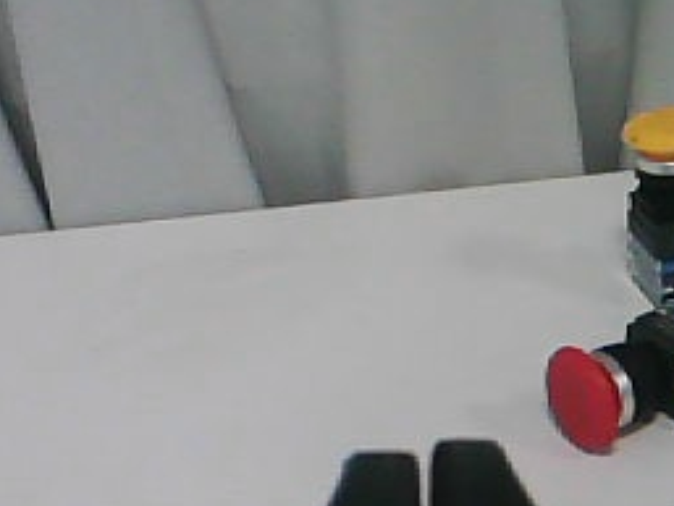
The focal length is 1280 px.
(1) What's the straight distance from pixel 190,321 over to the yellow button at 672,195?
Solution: 22.3 cm
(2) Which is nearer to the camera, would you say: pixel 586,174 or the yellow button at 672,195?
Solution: the yellow button at 672,195
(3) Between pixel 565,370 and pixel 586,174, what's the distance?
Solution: 24.7 cm
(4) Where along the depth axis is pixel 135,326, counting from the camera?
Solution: 59.5 cm
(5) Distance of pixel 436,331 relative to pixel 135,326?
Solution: 14.1 cm
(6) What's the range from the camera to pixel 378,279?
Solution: 59.8 cm
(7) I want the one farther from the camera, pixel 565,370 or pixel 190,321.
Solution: pixel 190,321
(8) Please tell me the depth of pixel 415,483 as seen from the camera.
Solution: 11.1 cm
